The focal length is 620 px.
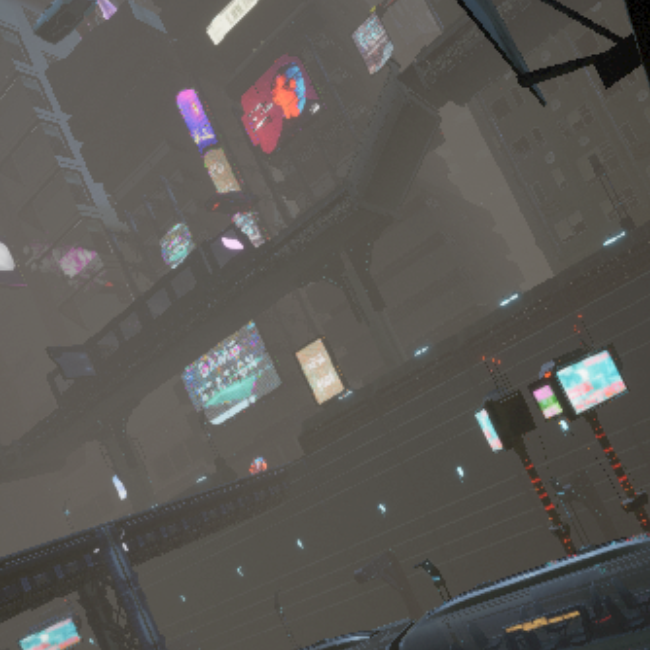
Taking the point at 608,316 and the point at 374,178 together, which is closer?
the point at 608,316

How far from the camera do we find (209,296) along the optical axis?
41.8 meters

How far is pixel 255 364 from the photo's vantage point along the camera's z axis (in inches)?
2088

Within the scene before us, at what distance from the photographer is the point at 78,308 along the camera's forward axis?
2896 inches

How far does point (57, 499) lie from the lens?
81.0 metres

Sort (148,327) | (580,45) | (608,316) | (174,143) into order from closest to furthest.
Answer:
(608,316), (580,45), (148,327), (174,143)

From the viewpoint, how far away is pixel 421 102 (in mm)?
36965

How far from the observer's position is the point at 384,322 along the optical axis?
1546 inches

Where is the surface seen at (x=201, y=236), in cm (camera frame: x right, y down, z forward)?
(-1037, -728, 5816)

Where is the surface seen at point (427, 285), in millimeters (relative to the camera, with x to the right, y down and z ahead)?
(7711, -2713, 45973)

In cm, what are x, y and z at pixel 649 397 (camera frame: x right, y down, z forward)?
(1500, 337, 2687)

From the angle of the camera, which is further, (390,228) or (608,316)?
(390,228)

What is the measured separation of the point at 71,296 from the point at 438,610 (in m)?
66.8

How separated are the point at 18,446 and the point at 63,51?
2067 inches

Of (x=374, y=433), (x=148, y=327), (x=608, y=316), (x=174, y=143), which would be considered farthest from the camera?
(x=174, y=143)

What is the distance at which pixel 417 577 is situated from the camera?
3329cm

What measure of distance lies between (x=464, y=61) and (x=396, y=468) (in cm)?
2171

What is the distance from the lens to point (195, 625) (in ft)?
141

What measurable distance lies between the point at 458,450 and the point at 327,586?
1260 centimetres

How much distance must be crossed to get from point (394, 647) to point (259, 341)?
3888 centimetres

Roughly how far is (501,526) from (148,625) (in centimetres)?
1739

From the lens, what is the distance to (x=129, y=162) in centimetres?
6245

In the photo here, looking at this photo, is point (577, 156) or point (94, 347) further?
point (94, 347)
